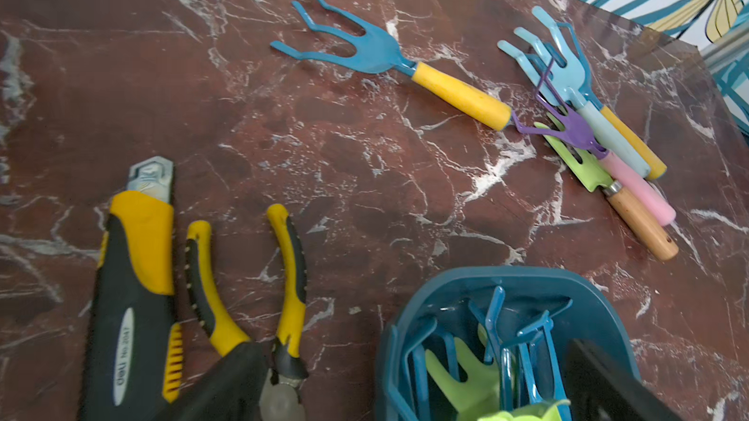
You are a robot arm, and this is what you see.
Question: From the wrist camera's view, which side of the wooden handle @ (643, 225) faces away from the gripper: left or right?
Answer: right

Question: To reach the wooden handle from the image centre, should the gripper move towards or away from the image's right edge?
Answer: towards

